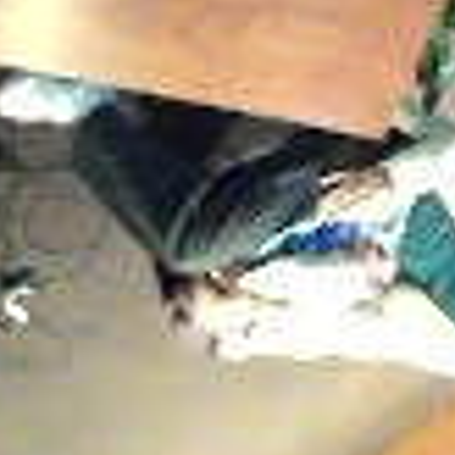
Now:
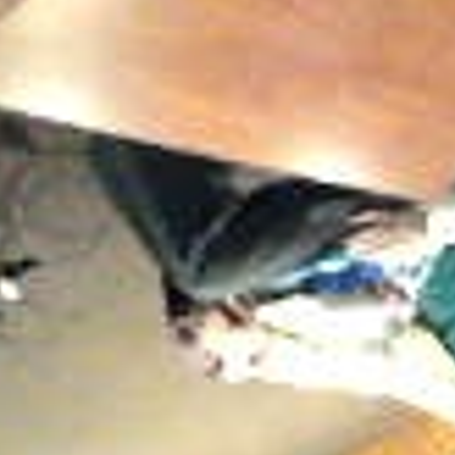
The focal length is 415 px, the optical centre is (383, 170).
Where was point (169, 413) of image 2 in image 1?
[192, 424]
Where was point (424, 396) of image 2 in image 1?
[421, 354]
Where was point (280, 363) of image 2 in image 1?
[273, 333]
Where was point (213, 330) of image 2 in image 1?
[203, 304]
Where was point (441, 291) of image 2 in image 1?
[418, 244]
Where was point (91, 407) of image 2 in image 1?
[114, 426]
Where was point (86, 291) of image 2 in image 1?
[89, 299]
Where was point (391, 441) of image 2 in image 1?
[423, 432]
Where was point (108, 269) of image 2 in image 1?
[108, 274]
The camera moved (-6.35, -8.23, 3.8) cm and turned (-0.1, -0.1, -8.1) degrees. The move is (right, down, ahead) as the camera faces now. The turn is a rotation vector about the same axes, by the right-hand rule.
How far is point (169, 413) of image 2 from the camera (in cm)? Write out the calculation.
In image 1: (192, 424)
Lens distortion: too large to triangulate
Depth ≈ 177.6 cm
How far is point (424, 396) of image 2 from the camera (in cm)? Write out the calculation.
In image 1: (421, 354)
Lens distortion: too large to triangulate
Depth ≈ 85.4 cm
